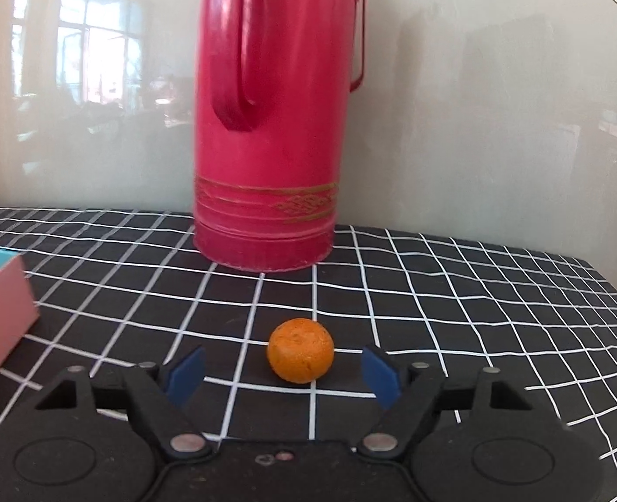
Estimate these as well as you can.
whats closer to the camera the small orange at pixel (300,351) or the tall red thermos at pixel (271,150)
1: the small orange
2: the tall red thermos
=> 1
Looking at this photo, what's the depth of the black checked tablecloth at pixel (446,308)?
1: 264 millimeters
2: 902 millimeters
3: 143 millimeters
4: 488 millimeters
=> 1
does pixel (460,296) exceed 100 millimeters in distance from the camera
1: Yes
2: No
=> 1
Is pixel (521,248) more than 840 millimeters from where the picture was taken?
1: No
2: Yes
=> 1
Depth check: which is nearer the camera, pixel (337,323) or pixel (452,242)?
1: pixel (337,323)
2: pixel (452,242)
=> 1
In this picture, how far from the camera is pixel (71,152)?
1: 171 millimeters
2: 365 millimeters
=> 2
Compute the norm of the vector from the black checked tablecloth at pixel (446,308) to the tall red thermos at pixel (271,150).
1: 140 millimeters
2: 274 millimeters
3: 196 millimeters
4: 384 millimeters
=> 3
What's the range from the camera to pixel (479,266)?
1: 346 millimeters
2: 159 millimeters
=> 1
